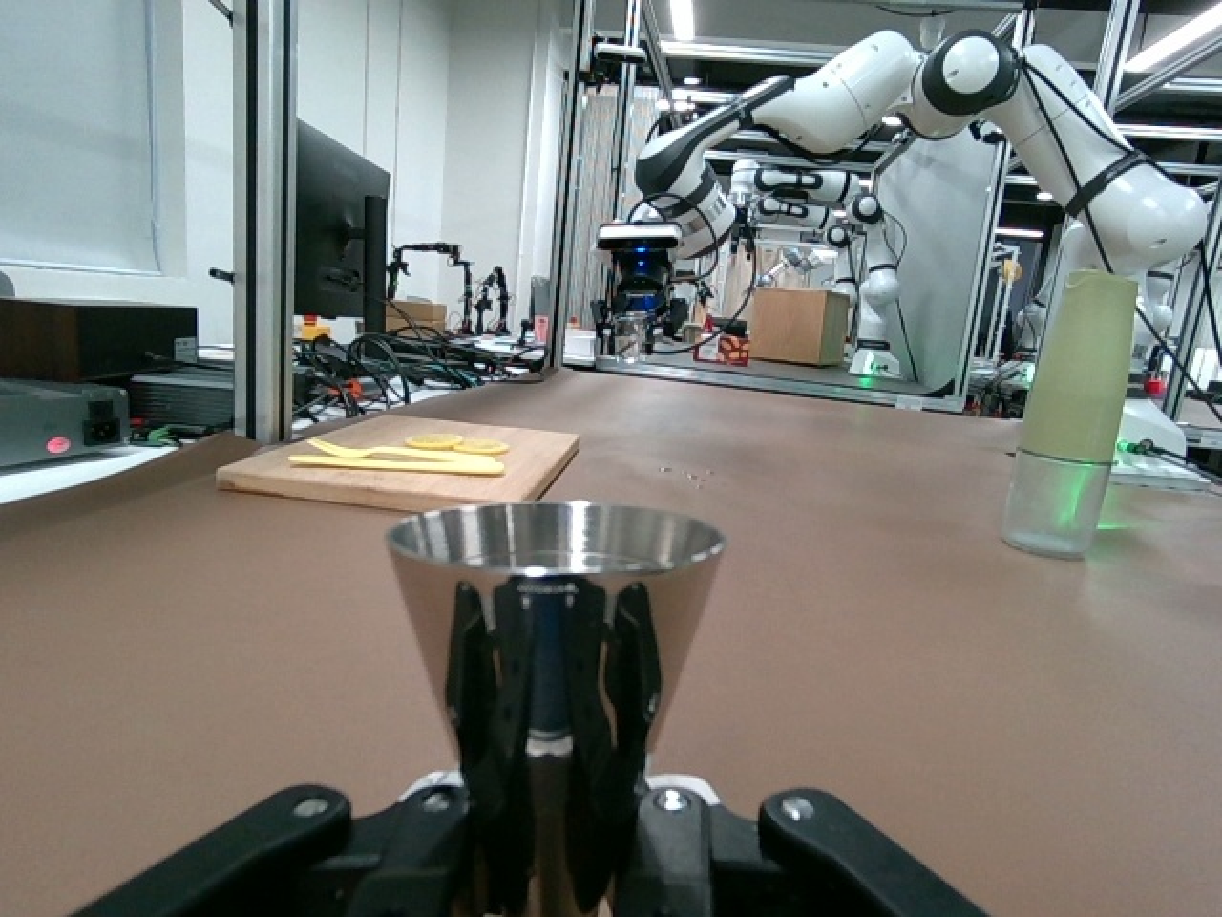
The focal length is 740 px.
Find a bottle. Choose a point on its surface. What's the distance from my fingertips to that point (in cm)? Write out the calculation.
Where the fingertips would meet: pixel (571, 745), depth ≈ 16.4 cm
Bottle: pixel (1075, 402), depth ≈ 59.5 cm
Forward = object depth - fingertip depth = 59.5 - 16.4 = 43.1 cm
Right of the fingertips ≈ 38.2 cm
Down from the fingertips ≈ -11.4 cm
Straight-line distance = √(forward² + right² + down²) = √(43.1² + 38.2² + (-11.4)²) = 58.7 cm
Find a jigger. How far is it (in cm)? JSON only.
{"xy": [554, 612], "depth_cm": 9.2}
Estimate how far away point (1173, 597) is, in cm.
54.5
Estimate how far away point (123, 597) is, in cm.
37.7
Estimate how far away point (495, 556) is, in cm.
14.3
